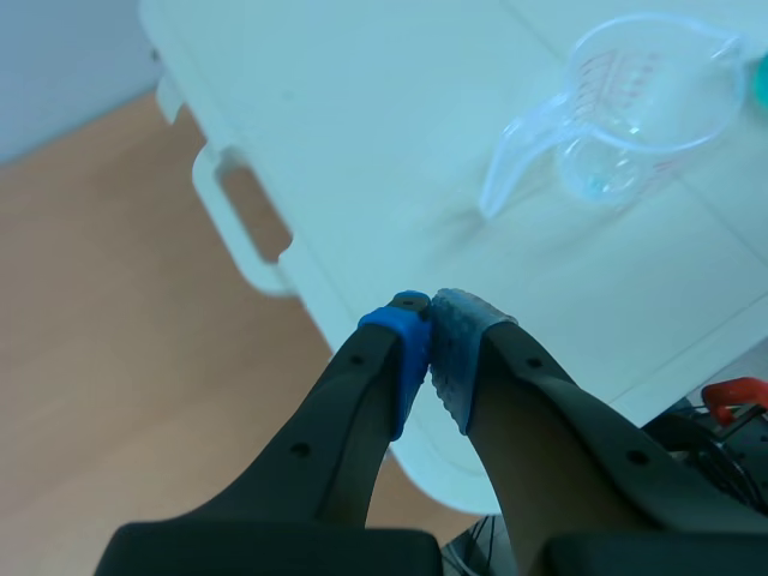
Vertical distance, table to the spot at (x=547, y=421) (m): 0.219
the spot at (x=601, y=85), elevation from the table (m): 0.066
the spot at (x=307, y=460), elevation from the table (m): 0.230
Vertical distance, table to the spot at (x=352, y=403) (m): 0.219
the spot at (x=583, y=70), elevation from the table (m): 0.079
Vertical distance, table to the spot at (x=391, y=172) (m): 0.000
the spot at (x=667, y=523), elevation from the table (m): 0.239
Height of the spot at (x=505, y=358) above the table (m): 0.208
